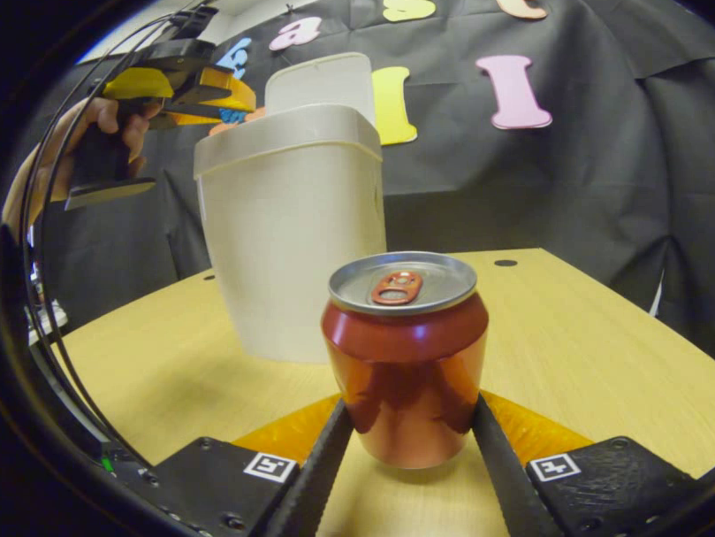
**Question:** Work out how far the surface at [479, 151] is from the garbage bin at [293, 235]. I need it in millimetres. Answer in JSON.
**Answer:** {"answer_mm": 600}

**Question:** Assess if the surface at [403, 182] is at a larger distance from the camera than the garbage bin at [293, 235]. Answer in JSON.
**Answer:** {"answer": true}

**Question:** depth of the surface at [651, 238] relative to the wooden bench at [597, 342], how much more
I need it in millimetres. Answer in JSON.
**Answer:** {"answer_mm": 227}

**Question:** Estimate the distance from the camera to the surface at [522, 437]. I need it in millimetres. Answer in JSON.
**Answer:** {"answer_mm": 75}

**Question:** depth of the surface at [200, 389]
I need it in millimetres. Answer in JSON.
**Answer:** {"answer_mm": 276}

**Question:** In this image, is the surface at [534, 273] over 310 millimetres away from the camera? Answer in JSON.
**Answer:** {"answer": true}

